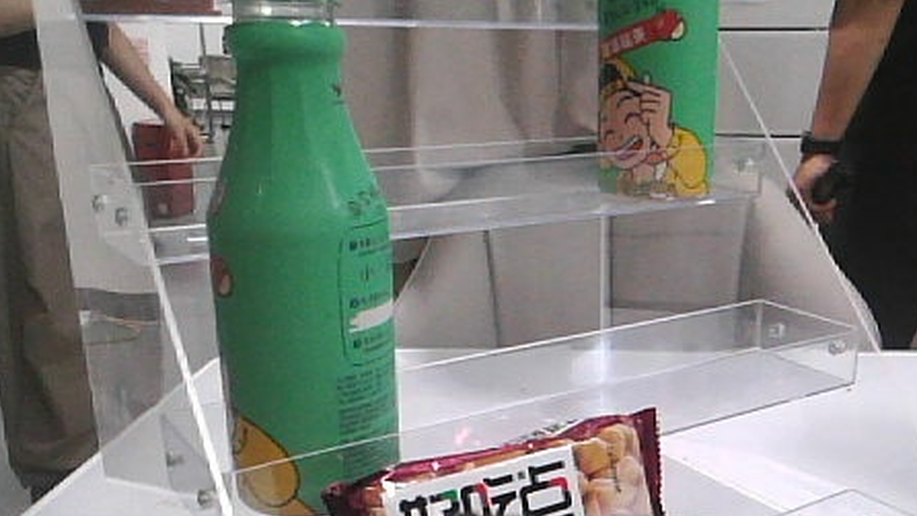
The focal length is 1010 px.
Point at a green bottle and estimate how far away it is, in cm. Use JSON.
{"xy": [299, 210], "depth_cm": 35.1}
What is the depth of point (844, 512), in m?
0.618
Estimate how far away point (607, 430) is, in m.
0.407
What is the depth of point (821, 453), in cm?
71.0
